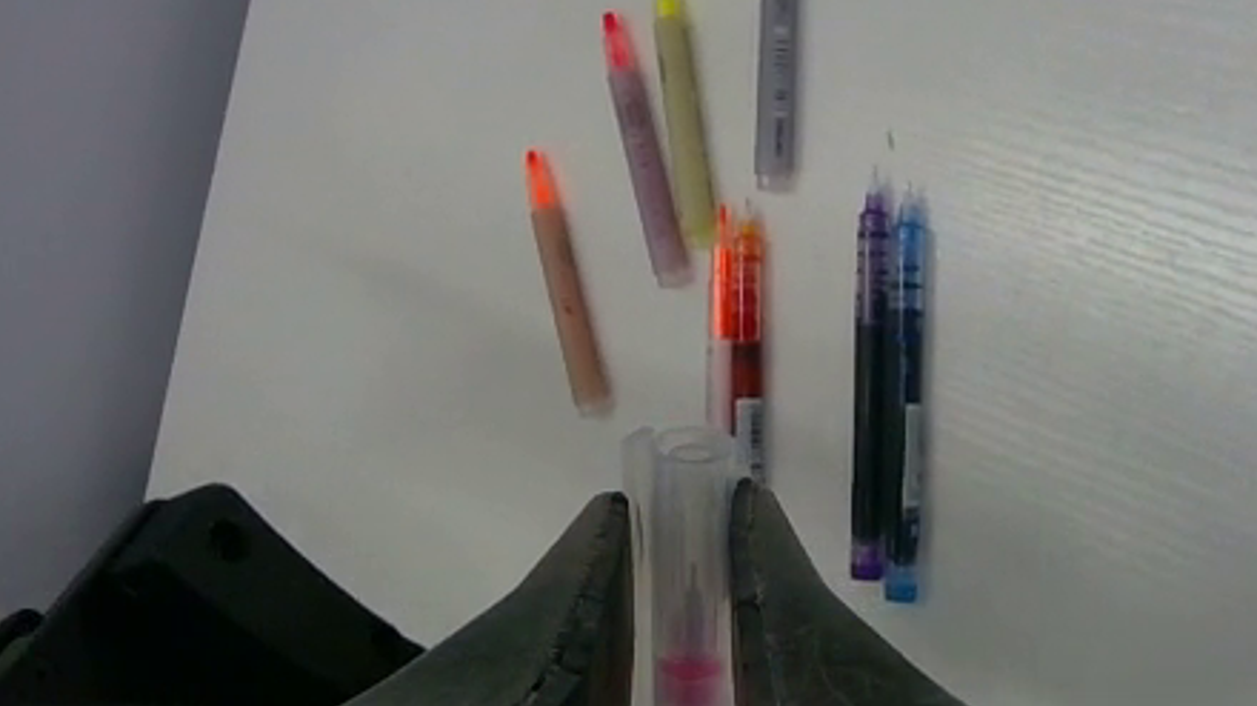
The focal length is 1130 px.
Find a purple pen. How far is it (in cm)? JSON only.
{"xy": [875, 221], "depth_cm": 33.5}
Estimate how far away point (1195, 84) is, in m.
0.28
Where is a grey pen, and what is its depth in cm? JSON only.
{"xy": [772, 161], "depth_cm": 35.4}
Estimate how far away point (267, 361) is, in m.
0.54
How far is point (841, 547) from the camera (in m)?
0.34
